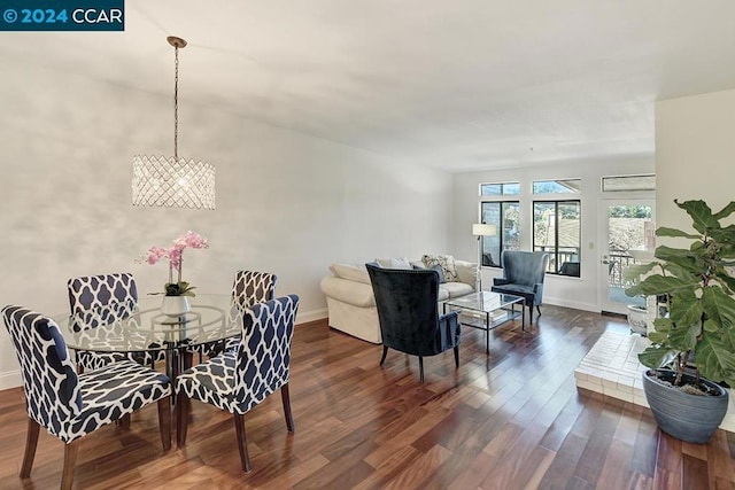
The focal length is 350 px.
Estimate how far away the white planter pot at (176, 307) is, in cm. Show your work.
Edge pixels: (161, 306), (191, 306)
Actual size ≈ 21.5 cm
Size in pixels = 191 − 161 = 30 px
Depth = focal length × actual size / size in pixels = 350 × 21.5 / 30 = 250.8 cm
